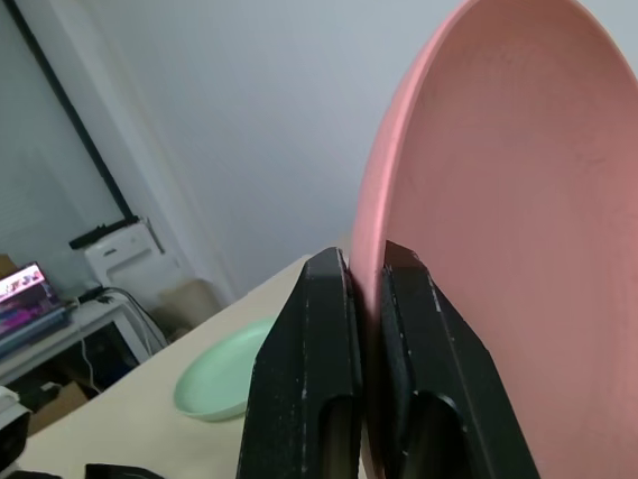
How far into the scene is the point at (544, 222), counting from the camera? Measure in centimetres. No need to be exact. approximately 16 cm
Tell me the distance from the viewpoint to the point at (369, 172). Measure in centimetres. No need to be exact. approximately 9 cm
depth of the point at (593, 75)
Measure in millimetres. approximately 161 mm
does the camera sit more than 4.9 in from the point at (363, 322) no
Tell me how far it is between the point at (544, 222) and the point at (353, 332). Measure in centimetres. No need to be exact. approximately 12 cm
